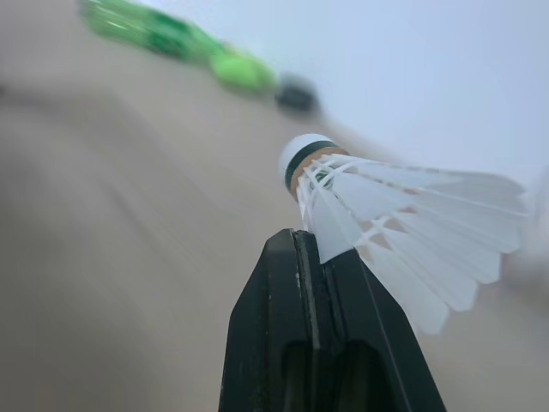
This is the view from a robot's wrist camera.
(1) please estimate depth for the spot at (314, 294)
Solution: It's about 2.5in away.
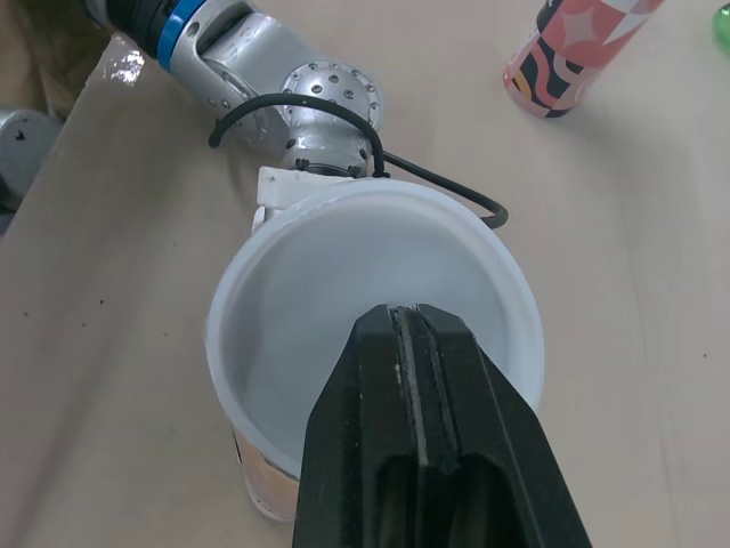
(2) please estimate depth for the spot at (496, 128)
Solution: It's about 14.0in away.
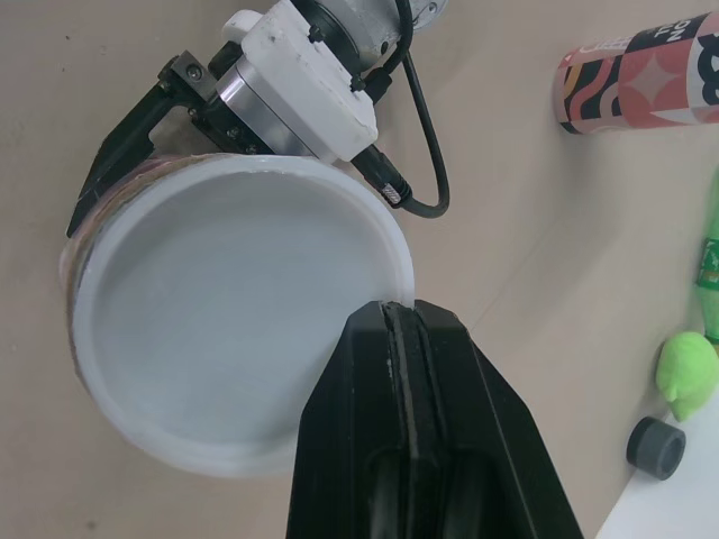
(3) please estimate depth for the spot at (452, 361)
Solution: It's about 2.7in away.
